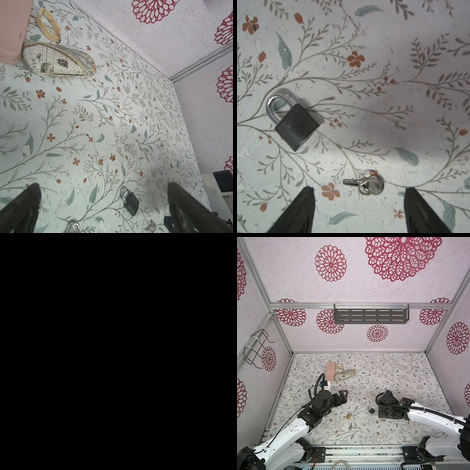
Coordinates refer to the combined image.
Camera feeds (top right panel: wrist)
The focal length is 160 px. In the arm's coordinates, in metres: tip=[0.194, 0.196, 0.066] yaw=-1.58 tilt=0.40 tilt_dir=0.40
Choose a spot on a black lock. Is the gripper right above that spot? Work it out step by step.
Black lock: pixel (295, 126)
Spot straight below the gripper: (367, 158)
Offset right in the image ≈ -0.064 m
Offset up in the image ≈ 0.029 m
Image right, in the arm's axes = (cos(yaw), sin(yaw)) = (cos(-1.58), sin(-1.58)) = (-0.009, -1.000)
Image up, in the arm's axes = (-sin(yaw), cos(yaw)) = (1.000, -0.009)
Move = offset right × image right + offset up × image up = -0.064 × (-0.009, -1.000) + 0.029 × (1.000, -0.009) = (0.030, 0.064) m
Target = tip + move = (0.194, 0.196) + (0.030, 0.064) = (0.224, 0.260) m
Length of the move = √(0.030² + 0.064²) = 0.071 m
Lined up (within 0.02 m)? 0.071 ≥ 0.02, so no
